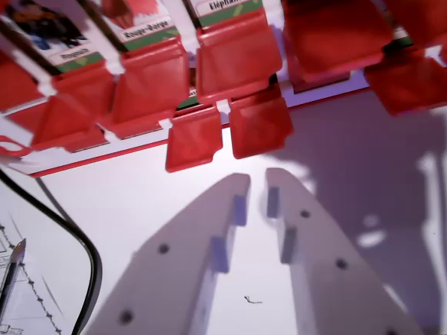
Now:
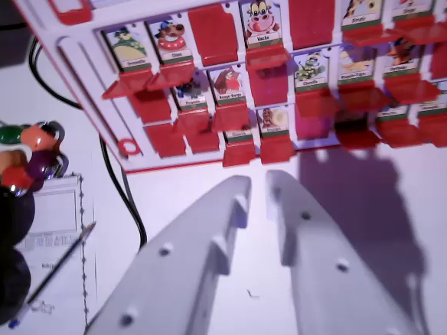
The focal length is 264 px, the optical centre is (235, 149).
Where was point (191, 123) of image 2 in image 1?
[75, 108]
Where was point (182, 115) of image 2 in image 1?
[62, 88]
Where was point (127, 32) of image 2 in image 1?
out of view
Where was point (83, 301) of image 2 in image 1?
[50, 323]
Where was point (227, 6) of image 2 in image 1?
out of view
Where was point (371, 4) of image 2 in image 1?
out of view
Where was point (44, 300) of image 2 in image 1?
[9, 325]
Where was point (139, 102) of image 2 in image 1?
out of view
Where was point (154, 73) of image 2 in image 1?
out of view
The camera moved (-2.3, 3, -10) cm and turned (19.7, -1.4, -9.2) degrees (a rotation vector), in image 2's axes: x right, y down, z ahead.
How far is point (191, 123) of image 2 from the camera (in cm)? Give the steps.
Match in image 1: (75, 108)
Lens distortion: small
With the camera's turn undone = (75, 108) rotated by (-19.7, 1.4, 9.2) degrees = (86, 175)
Disparity in x = 86 - 191 = -105 px
Pixels from centre = 86 - 235 = -149 px
Depth = (focal length * move right - pixels from centre * move ahead) / disparity = (264 * (-2.3) - (-149) * (-10)) / (-105) = (-607.2 - 1490) / (-105) = -2097.2 / (-105) = 20.0 cm
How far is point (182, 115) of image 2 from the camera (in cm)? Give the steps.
Match in image 1: (62, 88)
Lens distortion: small
With the camera's turn undone = (62, 88) rotated by (-19.7, 1.4, 9.2) degrees = (81, 155)
Disparity in x = 81 - 182 = -101 px
Pixels from centre = 81 - 235 = -154 px
Depth = (focal length * move right - pixels from centre * move ahead) / disparity = (264 * (-2.3) - (-154) * (-10)) / (-101) = (-607.2 - 1540) / (-101) = -2147.2 / (-101) = 21.3 cm
